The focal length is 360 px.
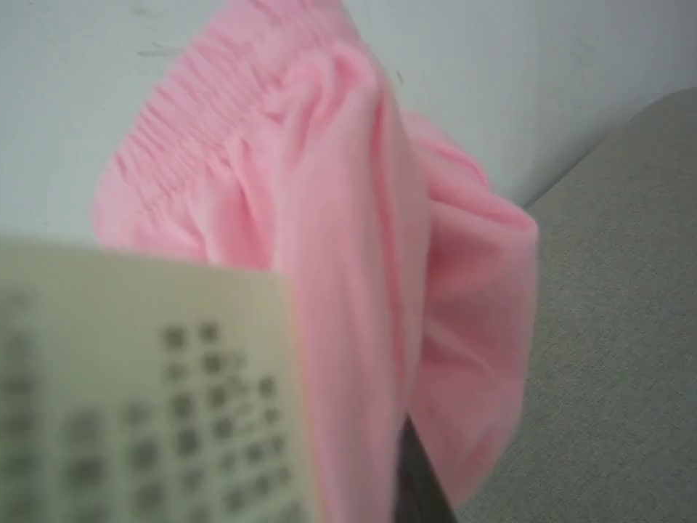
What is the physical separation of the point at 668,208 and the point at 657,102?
223 mm

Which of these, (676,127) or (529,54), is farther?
(676,127)

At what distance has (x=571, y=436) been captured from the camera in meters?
0.28

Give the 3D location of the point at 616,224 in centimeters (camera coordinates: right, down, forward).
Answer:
(30.5, -4.2, 41.1)

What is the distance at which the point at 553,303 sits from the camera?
365 millimetres

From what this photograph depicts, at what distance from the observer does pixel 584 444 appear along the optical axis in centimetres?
27.4

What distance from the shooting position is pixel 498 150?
17.21 inches

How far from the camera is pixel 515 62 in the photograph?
1.226 feet

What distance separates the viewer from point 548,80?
0.41 m

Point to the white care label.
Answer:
(91, 386)

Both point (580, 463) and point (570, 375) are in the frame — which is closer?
point (580, 463)

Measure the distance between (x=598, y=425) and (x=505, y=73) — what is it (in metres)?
0.34

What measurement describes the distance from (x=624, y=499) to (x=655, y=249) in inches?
9.86

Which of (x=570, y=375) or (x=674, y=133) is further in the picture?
(x=674, y=133)

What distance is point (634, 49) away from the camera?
1.447 feet

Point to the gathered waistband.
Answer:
(200, 123)

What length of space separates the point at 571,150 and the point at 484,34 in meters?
0.23

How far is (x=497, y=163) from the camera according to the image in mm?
451

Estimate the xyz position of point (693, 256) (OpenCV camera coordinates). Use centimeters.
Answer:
(33.6, -0.5, 34.7)
